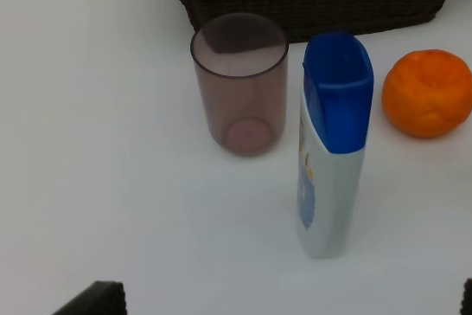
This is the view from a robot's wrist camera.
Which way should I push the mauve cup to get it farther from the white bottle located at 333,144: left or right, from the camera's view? Left.
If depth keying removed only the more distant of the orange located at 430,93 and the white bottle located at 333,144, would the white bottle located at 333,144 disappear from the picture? No.
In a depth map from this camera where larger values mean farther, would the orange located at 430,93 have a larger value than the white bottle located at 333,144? Yes.
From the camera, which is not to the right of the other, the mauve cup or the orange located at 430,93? The mauve cup.
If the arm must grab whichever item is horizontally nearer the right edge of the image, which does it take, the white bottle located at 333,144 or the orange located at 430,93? The orange.
